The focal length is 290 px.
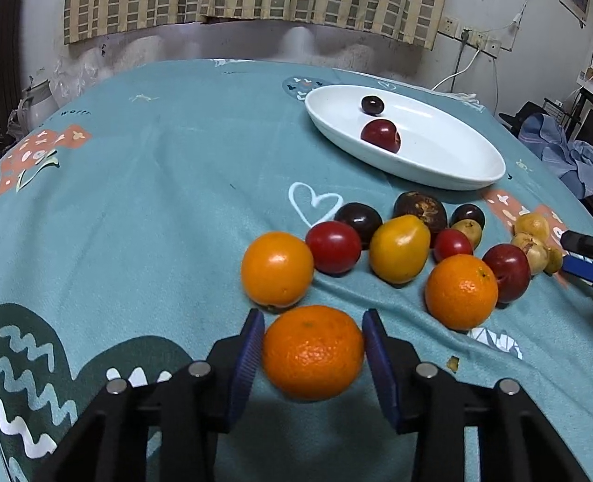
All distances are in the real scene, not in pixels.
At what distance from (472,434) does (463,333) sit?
0.211ft

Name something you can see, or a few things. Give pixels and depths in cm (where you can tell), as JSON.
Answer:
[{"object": "teal patterned cloth", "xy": [149, 178], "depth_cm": 20.7}, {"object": "yellow-orange fruit", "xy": [399, 248], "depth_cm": 15.4}, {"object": "white oval plate", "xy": [443, 164]}, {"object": "red fruit", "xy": [380, 136], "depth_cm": 24.6}, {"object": "dark plum", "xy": [372, 105], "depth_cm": 35.3}]

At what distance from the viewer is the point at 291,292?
0.135 metres

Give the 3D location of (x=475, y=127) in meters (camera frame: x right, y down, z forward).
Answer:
(0.331, -0.215, 0.429)

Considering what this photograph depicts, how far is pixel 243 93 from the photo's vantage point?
0.370 meters

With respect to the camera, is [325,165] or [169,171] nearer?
[169,171]

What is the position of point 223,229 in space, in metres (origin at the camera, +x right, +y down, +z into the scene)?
(-0.047, -0.008, 0.182)

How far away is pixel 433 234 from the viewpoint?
0.185 metres

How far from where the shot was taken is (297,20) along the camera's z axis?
31.44 inches

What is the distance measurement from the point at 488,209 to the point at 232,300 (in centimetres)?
25.6

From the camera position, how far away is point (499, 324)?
0.152 metres

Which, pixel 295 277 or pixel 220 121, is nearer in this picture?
pixel 295 277

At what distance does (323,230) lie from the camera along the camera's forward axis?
0.532 feet

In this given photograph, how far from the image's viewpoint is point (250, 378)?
8.8 centimetres

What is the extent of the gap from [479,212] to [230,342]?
0.218 meters

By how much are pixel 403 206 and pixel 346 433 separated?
0.509 ft

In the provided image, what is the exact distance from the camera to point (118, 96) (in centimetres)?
34.6

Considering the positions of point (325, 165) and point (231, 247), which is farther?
point (325, 165)
